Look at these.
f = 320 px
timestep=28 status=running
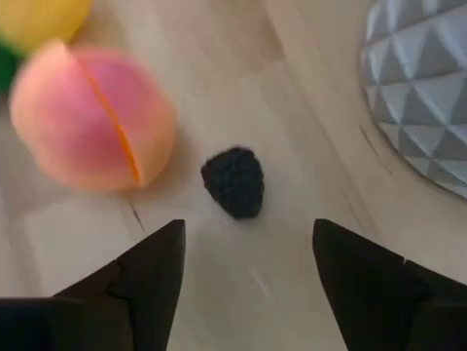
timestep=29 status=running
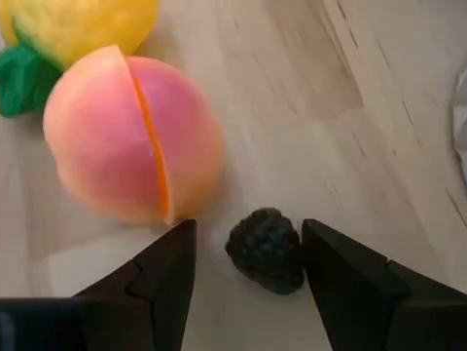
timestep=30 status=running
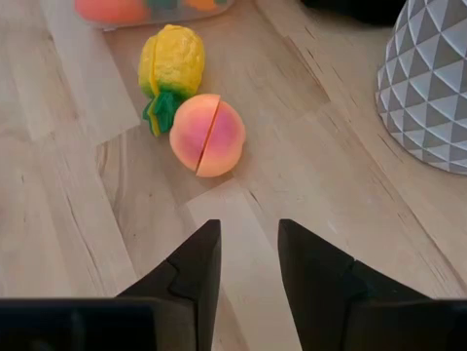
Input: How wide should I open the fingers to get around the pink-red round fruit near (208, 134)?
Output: 51 mm
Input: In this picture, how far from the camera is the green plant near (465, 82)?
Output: 149 mm
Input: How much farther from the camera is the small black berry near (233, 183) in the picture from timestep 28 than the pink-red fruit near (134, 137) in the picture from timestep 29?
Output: 34 mm
